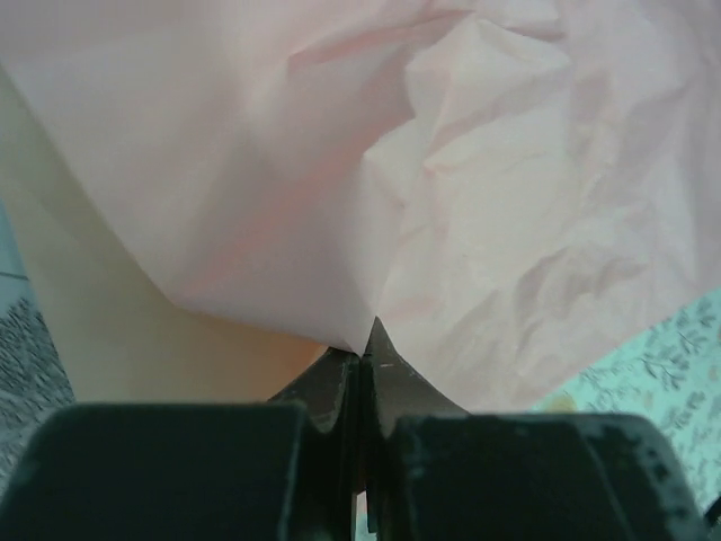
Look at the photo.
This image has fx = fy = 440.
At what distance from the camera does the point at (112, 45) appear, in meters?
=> The camera is 0.133 meters from the point at (112, 45).
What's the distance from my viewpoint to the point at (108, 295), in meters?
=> 0.145 meters or so.
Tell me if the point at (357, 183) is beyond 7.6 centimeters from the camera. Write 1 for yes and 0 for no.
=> 1
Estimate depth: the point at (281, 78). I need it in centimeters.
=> I'd say 15.7 centimeters.
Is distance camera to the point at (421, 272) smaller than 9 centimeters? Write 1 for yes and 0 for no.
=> 0
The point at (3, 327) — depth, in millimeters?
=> 134 millimeters.
